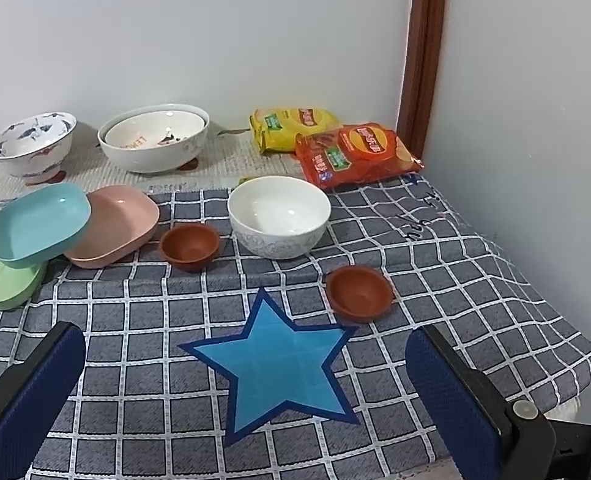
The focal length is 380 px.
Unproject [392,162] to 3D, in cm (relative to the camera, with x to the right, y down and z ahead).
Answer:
(15.6, -12.1, 57.7)

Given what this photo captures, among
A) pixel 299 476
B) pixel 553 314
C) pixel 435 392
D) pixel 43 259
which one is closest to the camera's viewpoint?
pixel 435 392

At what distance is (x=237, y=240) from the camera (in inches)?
18.81

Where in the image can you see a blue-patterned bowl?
[32,142]

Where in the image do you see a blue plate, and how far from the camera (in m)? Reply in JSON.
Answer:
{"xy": [40, 224], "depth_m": 0.419}

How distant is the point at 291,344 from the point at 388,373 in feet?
0.325

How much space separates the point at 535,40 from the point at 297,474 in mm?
630

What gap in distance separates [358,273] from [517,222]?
13.78 inches

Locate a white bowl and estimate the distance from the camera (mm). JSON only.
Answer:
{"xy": [279, 215], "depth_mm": 484}

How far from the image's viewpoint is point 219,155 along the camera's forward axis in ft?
2.103

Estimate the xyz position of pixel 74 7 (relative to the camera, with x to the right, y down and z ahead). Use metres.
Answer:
(-0.385, -0.420, 0.496)

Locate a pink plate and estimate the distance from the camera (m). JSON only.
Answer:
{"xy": [117, 230], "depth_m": 0.463}

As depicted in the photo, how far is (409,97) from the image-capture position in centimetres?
76.0

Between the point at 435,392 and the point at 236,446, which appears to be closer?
the point at 435,392

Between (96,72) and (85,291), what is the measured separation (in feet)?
1.501

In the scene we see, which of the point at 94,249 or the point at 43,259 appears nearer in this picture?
the point at 43,259

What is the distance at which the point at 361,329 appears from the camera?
1.246 ft

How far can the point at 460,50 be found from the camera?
0.610m

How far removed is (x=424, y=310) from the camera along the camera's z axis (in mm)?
403

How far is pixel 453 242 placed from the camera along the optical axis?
479 millimetres

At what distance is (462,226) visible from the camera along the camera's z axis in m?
0.511
